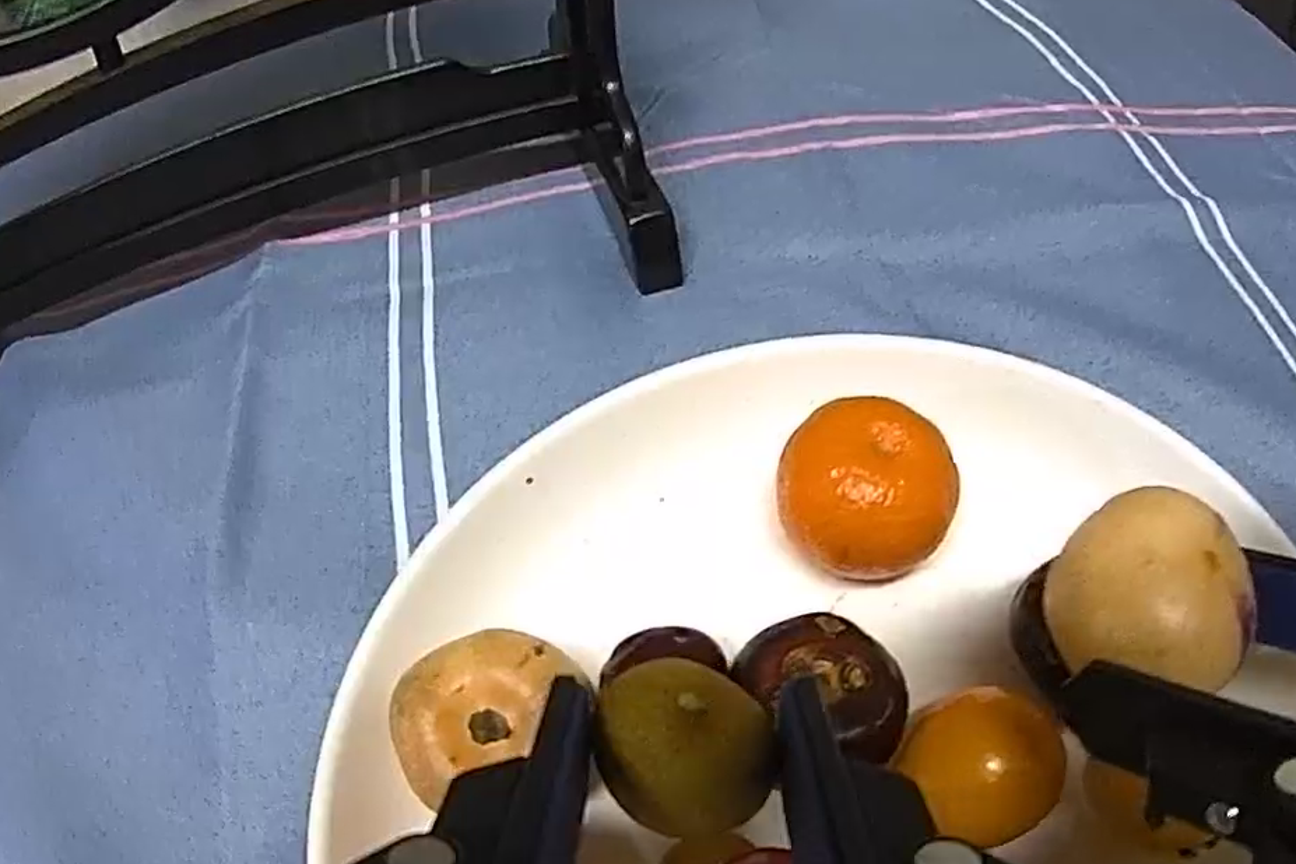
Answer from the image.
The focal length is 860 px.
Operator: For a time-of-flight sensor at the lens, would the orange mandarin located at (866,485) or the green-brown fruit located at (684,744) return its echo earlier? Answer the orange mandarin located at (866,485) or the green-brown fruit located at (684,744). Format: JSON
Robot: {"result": "the green-brown fruit"}
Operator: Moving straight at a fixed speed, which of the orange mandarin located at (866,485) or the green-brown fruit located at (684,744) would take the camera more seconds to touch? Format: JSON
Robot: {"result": "the orange mandarin"}
